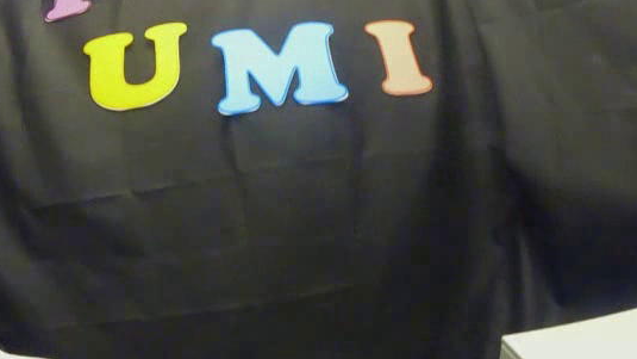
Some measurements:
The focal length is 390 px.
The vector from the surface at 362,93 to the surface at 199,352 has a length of 97 centimeters.
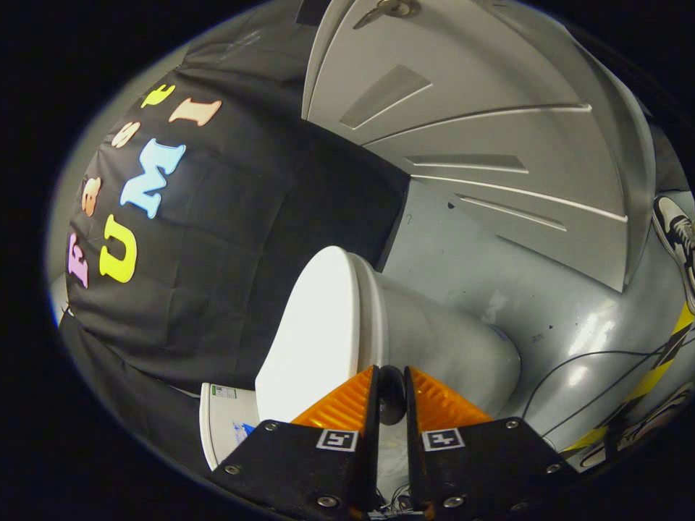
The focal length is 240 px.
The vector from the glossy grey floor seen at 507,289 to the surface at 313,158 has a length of 90 centimeters.
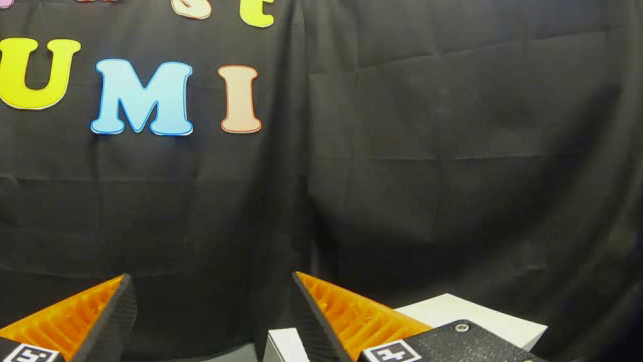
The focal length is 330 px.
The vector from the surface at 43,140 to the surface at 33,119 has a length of 10 centimeters.
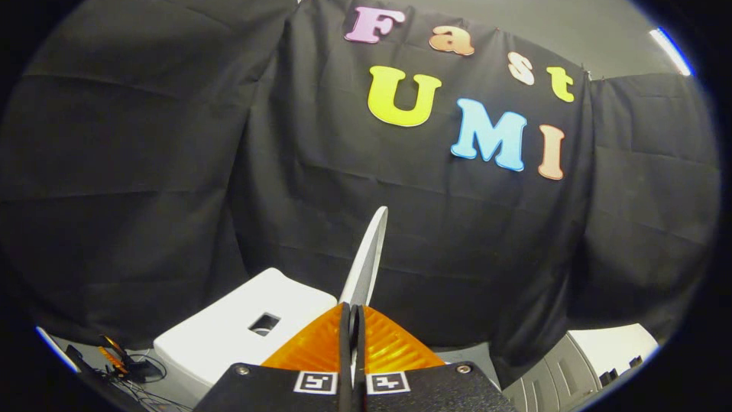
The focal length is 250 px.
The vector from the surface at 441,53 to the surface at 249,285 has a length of 138 centimeters.
